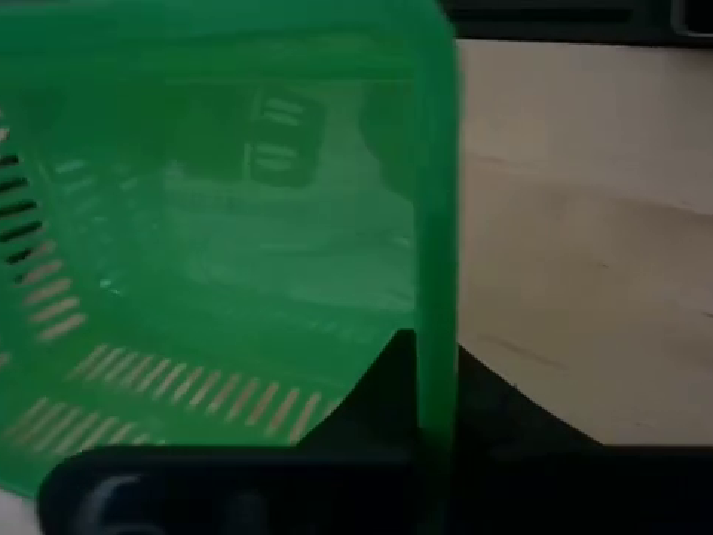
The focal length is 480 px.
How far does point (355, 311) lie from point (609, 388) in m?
0.089

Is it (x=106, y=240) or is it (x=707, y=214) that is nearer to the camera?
(x=707, y=214)

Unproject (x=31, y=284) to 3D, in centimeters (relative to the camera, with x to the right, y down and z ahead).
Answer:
(-12.2, 0.6, 18.6)

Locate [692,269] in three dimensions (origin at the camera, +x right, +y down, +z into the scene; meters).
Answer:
(0.110, 0.001, 0.150)

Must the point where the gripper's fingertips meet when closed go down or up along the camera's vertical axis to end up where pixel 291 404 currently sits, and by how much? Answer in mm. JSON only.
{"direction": "down", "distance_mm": 26}

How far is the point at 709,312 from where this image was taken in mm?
145

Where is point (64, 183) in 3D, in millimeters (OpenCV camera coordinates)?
(-108, -31, 183)

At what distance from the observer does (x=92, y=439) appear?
0.162 metres

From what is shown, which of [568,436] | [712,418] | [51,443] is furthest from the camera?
[51,443]

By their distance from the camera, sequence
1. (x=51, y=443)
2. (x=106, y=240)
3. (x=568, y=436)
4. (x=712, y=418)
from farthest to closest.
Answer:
(x=106, y=240), (x=51, y=443), (x=712, y=418), (x=568, y=436)

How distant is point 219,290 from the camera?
177 mm

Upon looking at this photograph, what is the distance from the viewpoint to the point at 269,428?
0.514ft

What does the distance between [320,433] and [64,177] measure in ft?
0.547

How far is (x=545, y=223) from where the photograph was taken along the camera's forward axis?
17.9 centimetres

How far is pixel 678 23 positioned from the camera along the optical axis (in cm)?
16.2

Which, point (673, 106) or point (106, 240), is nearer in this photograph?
point (673, 106)

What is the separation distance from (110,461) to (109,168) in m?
0.164

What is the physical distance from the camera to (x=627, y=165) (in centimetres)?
16.8

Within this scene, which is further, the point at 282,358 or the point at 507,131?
the point at 507,131

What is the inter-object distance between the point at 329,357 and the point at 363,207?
0.174 feet

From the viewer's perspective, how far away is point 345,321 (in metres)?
0.163

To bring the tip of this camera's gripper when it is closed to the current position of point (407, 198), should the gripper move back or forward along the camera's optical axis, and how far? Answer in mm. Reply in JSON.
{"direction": "forward", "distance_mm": 35}

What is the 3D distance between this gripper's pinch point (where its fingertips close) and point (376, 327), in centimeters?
5.1

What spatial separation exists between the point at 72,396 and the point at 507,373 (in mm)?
157

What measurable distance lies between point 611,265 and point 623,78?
0.237 ft

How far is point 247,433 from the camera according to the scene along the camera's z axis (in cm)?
15.6

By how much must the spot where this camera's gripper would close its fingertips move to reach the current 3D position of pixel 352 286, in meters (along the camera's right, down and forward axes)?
(-0.017, -0.014, 0.050)
